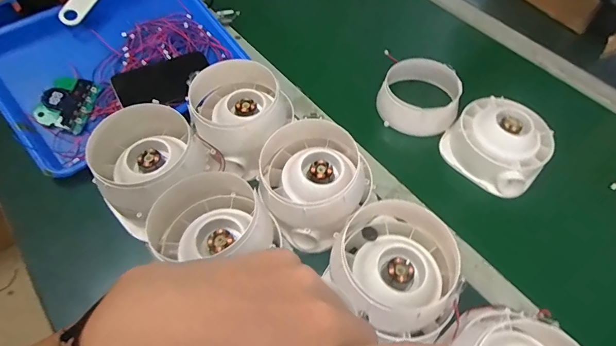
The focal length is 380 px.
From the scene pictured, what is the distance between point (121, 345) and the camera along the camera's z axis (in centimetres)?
15.7

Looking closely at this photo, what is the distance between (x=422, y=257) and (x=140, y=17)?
0.57 m

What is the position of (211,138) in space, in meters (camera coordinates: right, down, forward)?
(-0.118, -0.042, 0.461)

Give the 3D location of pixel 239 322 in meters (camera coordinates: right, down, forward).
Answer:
(-0.028, 0.060, 0.152)

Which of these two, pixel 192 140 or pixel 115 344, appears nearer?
pixel 115 344

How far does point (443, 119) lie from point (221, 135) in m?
0.32

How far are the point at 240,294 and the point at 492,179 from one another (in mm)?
465

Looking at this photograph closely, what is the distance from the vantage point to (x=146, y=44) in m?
0.60

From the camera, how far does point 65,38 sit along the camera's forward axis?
578mm

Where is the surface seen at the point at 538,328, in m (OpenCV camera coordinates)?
(0.206, 0.139, 0.338)

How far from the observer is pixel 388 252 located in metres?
0.40

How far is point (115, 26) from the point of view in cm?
60.7

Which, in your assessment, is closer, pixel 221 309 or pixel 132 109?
pixel 221 309

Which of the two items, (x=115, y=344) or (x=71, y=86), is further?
(x=71, y=86)

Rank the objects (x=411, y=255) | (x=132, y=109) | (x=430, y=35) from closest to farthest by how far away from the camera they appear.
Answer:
(x=411, y=255), (x=132, y=109), (x=430, y=35)

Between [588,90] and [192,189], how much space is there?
68.0 cm

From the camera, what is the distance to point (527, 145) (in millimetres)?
510

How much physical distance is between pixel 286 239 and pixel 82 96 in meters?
0.36

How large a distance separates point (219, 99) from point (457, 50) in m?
0.68

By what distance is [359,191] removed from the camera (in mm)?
438

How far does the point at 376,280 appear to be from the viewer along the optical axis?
38.4 cm

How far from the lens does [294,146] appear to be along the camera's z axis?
1.631 feet

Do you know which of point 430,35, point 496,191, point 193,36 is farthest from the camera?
point 430,35
